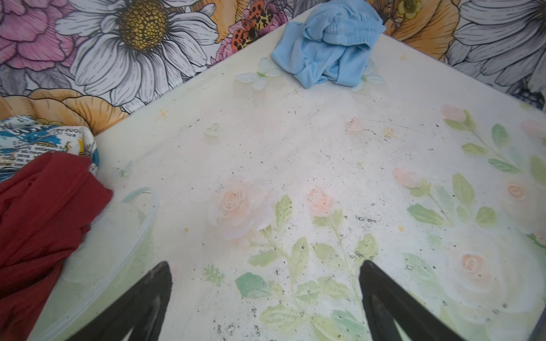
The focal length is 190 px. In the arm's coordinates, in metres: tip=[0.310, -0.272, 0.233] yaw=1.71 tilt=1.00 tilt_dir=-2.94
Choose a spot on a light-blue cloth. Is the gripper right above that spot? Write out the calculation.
Light-blue cloth: at (323, 50)
Spot straight below the gripper: (278, 281)
Gap right in the picture ≈ 0.114 m
Gap up in the picture ≈ 0.401 m
Picture right, in the arm's axes = (cos(yaw), sin(yaw)) = (cos(1.71), sin(1.71)) = (-0.139, 0.990)
Picture up, in the arm's axes = (-sin(yaw), cos(yaw)) = (-0.990, -0.139)
Move = gap right * picture right + gap up * picture up = 0.114 * (-0.139, 0.990) + 0.401 * (-0.990, -0.139) = (-0.413, 0.057) m
New position = tip + move = (0.310, -0.272) + (-0.413, 0.057) = (-0.103, -0.215) m
Distance to move = sqrt((-0.413)^2 + 0.057^2) = 0.417 m
Lined up (within 0.02 m)? 0.417 >= 0.02, so no
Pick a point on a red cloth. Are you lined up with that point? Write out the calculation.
Red cloth: at (54, 197)
Spot straight below the gripper: (278, 281)
Gap right in the picture ≈ -0.308 m
Gap up in the picture ≈ 0.097 m
Picture right, in the arm's axes = (cos(yaw), sin(yaw)) = (cos(1.71), sin(1.71)) = (-0.139, 0.990)
Picture up, in the arm's axes = (-sin(yaw), cos(yaw)) = (-0.990, -0.139)
Move = gap right * picture right + gap up * picture up = -0.308 * (-0.139, 0.990) + 0.097 * (-0.990, -0.139) = (-0.053, -0.318) m
New position = tip + move = (0.310, -0.272) + (-0.053, -0.318) = (0.257, -0.590) m
Distance to move = sqrt((-0.053)^2 + (-0.318)^2) = 0.322 m
Lined up (within 0.02 m)? 0.322 >= 0.02, so no
